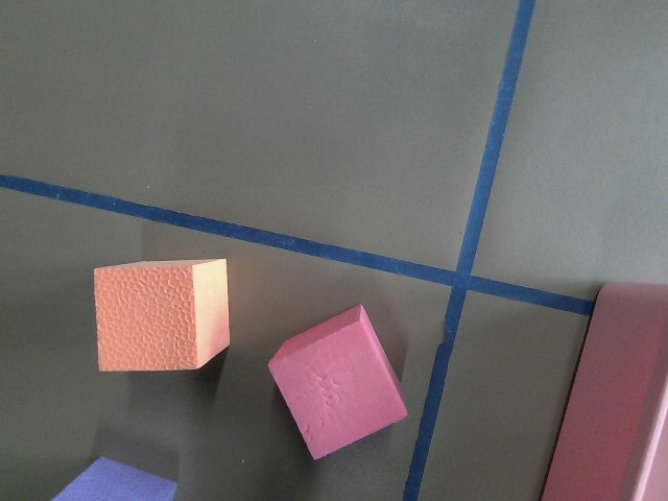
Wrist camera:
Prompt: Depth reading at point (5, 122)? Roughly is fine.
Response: Roughly 13 inches.

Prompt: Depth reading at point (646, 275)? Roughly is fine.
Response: Roughly 12 inches.

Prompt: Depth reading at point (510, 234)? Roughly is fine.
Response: Roughly 13 inches.

